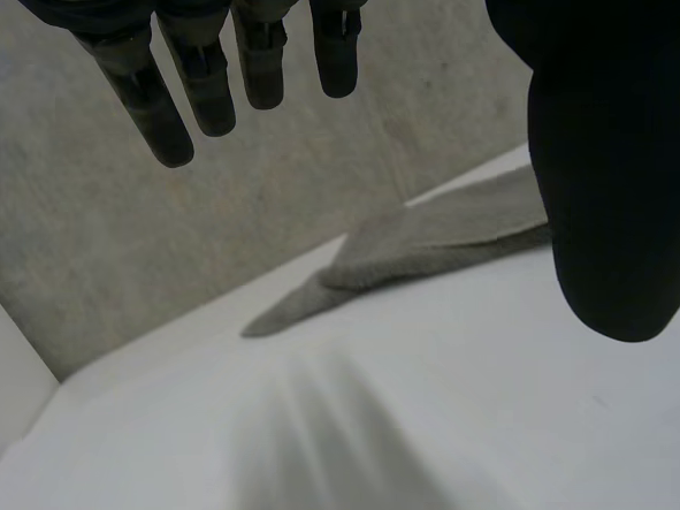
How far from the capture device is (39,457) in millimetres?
397

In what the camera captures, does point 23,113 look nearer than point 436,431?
No

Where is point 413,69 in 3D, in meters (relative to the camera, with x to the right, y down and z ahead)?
(0.112, -0.280, 0.686)

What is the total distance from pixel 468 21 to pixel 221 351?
0.608 meters

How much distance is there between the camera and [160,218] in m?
0.622

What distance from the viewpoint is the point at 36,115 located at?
1.843ft

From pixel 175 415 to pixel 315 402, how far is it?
0.138 meters

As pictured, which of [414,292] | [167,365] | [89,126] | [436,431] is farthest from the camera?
[89,126]

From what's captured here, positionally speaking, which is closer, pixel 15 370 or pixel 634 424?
pixel 634 424

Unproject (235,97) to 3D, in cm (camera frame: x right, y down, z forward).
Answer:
(-14.2, -21.4, 62.0)

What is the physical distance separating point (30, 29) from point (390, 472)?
632 millimetres

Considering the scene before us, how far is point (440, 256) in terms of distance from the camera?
415 mm

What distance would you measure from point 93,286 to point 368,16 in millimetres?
537

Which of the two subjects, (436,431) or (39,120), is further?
(39,120)

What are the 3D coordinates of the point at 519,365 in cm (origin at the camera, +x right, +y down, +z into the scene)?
(10.0, 6.1, 24.6)

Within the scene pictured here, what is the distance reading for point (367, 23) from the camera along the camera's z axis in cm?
65.5

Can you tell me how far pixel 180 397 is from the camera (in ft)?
1.281

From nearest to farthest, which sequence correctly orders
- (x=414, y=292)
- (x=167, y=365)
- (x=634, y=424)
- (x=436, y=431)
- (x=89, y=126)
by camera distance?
(x=634, y=424), (x=436, y=431), (x=414, y=292), (x=167, y=365), (x=89, y=126)

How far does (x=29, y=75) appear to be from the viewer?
0.552 m

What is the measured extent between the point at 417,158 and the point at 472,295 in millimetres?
412

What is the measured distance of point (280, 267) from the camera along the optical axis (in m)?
0.676

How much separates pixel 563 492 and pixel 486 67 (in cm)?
69.1

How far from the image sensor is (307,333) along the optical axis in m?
0.406
